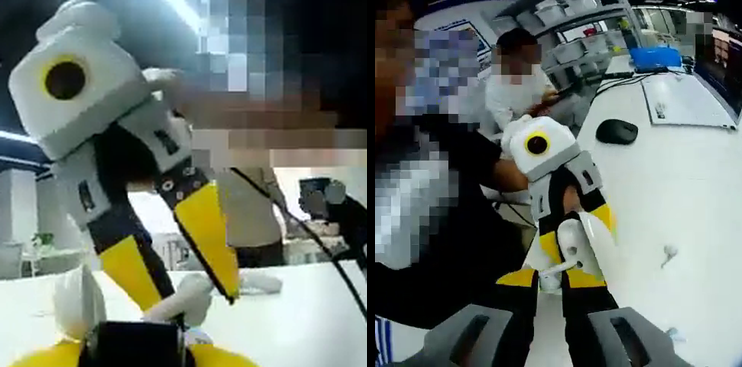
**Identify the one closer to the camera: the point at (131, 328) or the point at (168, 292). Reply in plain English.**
The point at (131, 328) is in front.

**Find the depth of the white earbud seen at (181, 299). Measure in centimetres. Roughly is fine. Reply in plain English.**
That's 12 centimeters.

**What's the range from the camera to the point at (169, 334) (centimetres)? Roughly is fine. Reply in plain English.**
Around 9 centimeters.

